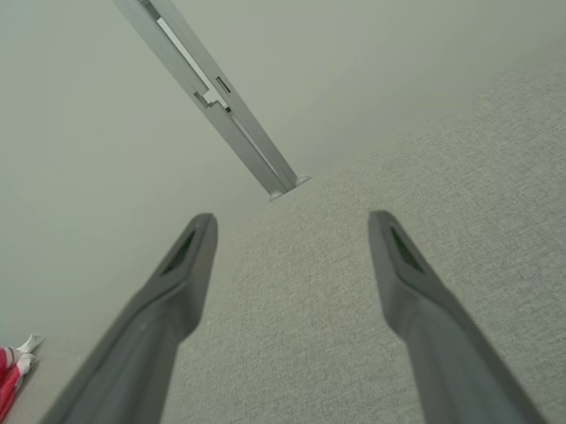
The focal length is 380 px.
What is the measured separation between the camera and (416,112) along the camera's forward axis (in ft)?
2.39

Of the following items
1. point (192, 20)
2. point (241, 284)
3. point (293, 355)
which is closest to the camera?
point (293, 355)

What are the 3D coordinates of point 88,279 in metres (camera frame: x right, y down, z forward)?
(-0.501, 0.175, 0.983)

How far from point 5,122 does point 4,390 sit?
1.695 ft

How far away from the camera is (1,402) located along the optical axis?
1.614ft

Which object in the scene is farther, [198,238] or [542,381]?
[542,381]

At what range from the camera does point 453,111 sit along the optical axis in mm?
411

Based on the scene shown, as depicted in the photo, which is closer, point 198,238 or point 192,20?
point 198,238

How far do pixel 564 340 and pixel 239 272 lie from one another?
27.7 centimetres

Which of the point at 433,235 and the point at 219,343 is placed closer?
the point at 433,235

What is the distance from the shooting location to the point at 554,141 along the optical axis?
286 mm

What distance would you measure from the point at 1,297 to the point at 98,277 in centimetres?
30.8

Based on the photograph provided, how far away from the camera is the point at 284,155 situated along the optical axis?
78.6cm

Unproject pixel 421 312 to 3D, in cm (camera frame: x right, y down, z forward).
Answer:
(2.8, 2.0, 7.8)

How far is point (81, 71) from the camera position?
2.254ft

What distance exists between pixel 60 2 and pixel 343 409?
742 mm

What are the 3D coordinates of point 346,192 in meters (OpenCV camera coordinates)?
(0.067, -0.020, 0.402)

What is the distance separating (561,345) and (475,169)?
6.27 inches

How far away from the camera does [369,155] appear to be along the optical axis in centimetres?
44.2

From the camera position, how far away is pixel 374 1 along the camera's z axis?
624 mm

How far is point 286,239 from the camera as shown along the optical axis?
0.40 meters

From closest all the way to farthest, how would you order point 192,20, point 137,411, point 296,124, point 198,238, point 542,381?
point 137,411
point 198,238
point 542,381
point 192,20
point 296,124

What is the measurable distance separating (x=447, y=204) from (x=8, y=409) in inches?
23.28
